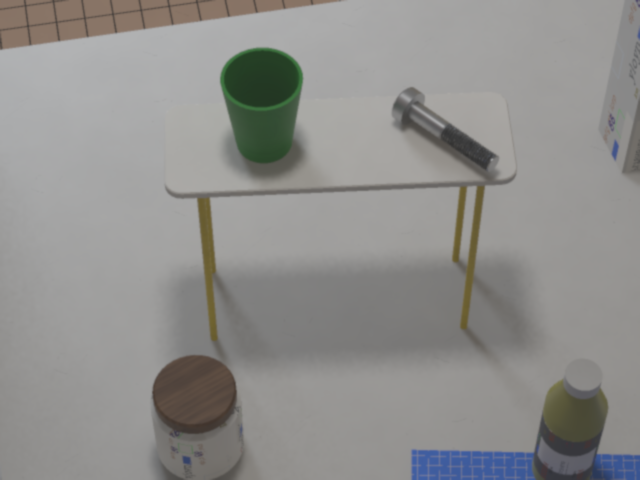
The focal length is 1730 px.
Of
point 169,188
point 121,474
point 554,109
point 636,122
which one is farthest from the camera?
point 554,109

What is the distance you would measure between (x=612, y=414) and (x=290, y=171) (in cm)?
38.0

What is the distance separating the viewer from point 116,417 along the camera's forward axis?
154.1cm

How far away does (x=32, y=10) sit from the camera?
9.097ft

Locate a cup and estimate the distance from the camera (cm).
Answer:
(261, 89), 140.9 cm

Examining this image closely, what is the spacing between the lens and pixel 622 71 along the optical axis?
163.0 cm

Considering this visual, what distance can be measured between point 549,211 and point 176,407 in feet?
1.470

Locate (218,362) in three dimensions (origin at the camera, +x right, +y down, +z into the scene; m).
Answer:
(-0.086, 0.104, 1.461)

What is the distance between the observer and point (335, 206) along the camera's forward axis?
1677mm

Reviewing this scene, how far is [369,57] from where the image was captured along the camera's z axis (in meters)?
1.789

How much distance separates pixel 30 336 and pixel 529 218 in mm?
488

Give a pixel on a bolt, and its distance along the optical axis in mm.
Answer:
(440, 128), 1405 mm

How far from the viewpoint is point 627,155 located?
1677 millimetres

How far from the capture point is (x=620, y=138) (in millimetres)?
1679

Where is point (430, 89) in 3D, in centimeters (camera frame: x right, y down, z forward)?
(11.3, -15.4, 176.4)

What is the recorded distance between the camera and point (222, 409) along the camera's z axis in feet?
4.707

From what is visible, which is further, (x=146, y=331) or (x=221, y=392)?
(x=146, y=331)

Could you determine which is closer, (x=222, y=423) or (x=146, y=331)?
(x=222, y=423)

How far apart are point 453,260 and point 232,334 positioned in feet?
0.730
